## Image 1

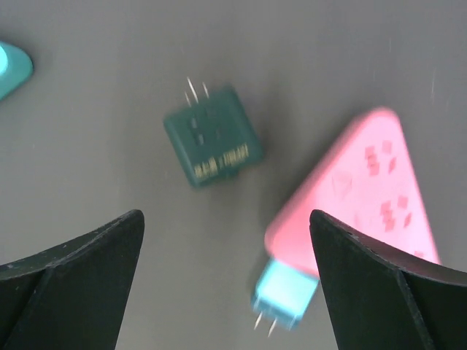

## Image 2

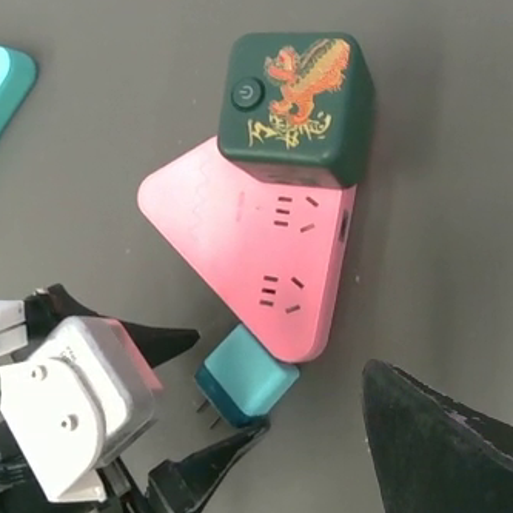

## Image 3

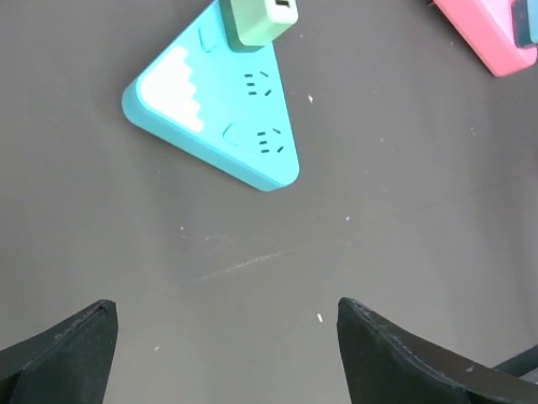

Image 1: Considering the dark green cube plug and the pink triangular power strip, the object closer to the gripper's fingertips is the dark green cube plug.
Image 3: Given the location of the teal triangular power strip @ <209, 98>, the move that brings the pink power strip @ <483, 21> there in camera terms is 23.8 centimeters to the left, 10.0 centimeters down and 8.1 centimeters back.
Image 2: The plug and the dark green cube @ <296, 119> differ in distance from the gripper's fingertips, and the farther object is the plug.
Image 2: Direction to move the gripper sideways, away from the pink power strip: left.
